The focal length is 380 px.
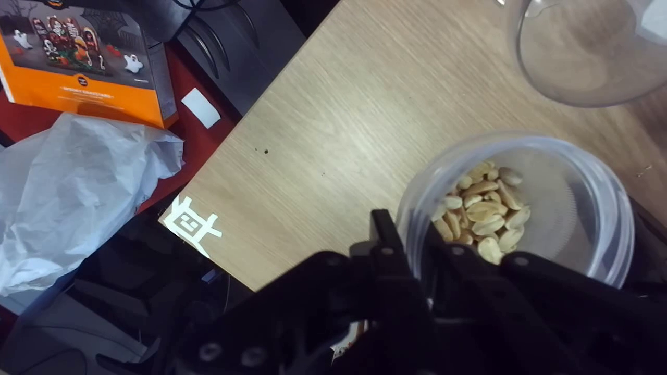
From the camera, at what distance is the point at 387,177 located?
20.66 inches

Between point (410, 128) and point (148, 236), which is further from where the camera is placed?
point (148, 236)

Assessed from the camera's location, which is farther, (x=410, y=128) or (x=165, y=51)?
(x=165, y=51)

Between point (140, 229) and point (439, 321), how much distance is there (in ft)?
5.534

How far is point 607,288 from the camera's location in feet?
0.353

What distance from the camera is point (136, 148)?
0.712m

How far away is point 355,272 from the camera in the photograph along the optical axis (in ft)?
0.404

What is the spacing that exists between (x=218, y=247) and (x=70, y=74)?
420 millimetres

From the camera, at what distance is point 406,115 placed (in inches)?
17.44

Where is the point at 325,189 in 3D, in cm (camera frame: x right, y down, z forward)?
(-1.2, 0.0, 57.4)

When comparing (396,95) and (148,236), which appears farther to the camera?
(148,236)

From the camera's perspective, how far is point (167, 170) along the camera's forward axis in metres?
0.808

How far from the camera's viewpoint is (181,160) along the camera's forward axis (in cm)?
85.3

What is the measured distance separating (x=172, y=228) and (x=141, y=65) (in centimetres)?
29.4

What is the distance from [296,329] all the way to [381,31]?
1.171 feet

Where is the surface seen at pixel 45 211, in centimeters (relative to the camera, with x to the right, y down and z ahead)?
(-50.1, 3.9, 66.7)

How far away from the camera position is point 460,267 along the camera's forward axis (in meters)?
0.118

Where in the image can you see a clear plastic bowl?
(555,219)

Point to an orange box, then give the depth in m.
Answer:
(88,98), 0.734 m
